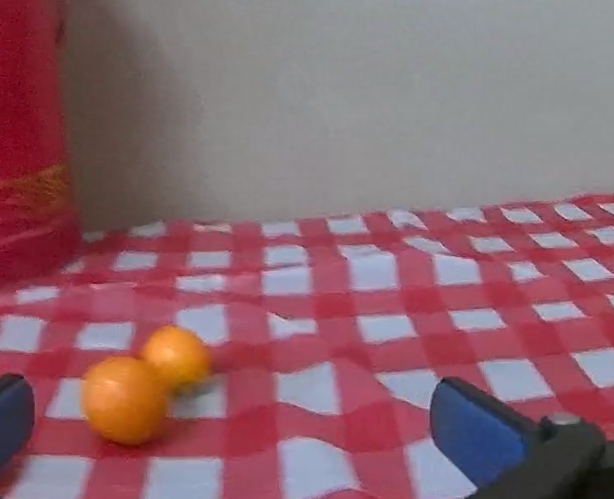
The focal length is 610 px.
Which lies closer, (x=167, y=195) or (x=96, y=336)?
(x=96, y=336)

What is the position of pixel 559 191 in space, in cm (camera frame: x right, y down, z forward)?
(24.9, -5.5, 56.8)

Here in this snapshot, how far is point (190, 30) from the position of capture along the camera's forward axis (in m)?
0.488

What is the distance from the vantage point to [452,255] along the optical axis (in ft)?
1.441

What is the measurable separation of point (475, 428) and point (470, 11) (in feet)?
1.558

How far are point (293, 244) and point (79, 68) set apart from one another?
0.240 meters

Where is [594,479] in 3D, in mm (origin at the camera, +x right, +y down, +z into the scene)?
(44, 35, 82)

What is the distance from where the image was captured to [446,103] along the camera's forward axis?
0.530 metres

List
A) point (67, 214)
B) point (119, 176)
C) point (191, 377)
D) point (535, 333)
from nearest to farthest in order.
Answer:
point (191, 377)
point (535, 333)
point (67, 214)
point (119, 176)

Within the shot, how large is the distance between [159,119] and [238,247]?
140mm

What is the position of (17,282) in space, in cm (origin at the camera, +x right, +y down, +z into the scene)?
(-20.2, 2.4, 39.8)

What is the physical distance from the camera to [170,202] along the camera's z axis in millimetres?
535

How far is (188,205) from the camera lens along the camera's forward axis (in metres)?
0.537

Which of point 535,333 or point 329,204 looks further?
point 329,204

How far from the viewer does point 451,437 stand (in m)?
0.124

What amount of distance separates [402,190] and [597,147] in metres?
0.208

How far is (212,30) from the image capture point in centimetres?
49.0

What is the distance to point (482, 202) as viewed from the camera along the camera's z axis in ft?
1.848

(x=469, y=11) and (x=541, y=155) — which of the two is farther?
(x=541, y=155)

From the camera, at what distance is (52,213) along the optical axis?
418 millimetres

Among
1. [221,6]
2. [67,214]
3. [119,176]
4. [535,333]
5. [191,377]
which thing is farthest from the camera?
[119,176]

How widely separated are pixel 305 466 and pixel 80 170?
1.252ft

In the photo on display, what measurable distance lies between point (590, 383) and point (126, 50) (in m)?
0.431
